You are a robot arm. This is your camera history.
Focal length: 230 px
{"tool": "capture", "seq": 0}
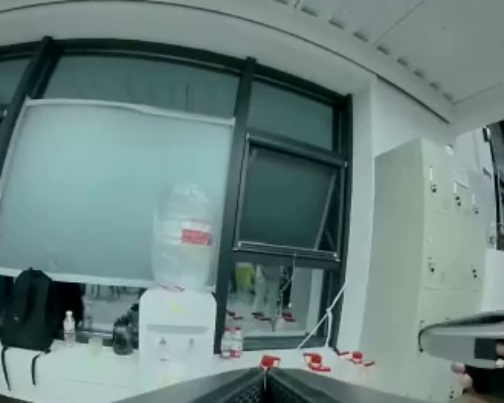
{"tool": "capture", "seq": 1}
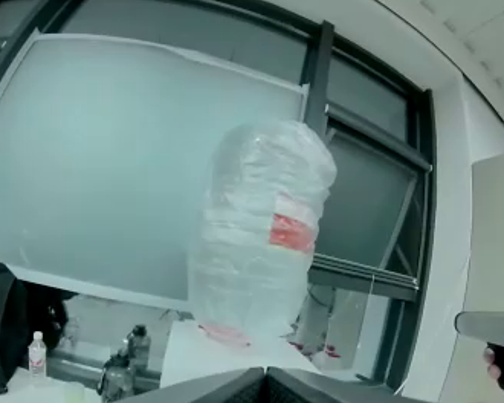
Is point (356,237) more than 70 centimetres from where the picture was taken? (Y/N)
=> Y
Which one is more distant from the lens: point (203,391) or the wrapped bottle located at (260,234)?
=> the wrapped bottle located at (260,234)
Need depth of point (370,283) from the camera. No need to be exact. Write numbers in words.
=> one hundred four centimetres
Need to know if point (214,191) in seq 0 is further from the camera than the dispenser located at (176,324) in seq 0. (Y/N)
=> Y
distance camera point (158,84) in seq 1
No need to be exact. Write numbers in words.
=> one hundred five centimetres
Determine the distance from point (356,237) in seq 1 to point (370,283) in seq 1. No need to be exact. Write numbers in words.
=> twenty-seven centimetres
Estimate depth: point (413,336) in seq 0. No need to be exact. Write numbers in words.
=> ninety-one centimetres
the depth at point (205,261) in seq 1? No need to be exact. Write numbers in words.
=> forty centimetres
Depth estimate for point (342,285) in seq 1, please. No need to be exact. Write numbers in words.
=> one hundred centimetres
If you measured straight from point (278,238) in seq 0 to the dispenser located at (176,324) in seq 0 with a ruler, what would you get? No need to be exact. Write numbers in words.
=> one hundred four centimetres
